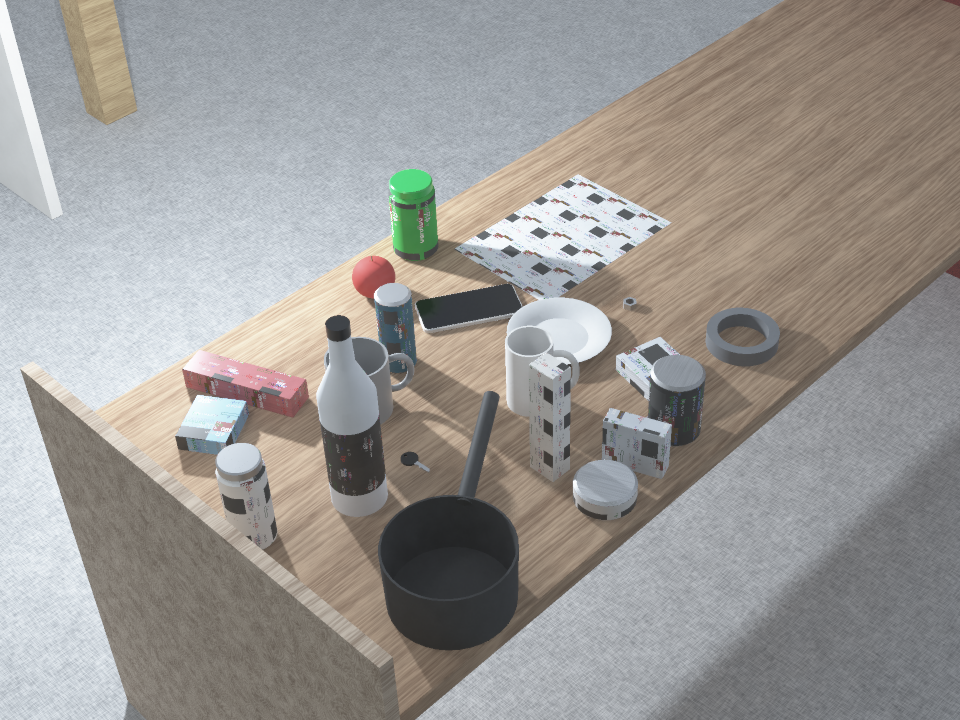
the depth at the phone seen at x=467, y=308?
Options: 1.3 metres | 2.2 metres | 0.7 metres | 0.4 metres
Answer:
2.2 metres
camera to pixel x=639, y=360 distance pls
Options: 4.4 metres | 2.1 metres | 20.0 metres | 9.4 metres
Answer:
2.1 metres
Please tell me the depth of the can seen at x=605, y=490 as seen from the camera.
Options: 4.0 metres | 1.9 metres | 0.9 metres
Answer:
1.9 metres
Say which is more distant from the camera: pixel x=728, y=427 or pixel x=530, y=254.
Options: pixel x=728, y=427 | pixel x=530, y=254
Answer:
pixel x=530, y=254
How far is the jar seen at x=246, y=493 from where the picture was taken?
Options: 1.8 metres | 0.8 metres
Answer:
1.8 metres
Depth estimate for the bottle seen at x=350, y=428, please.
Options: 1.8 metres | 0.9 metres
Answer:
1.8 metres
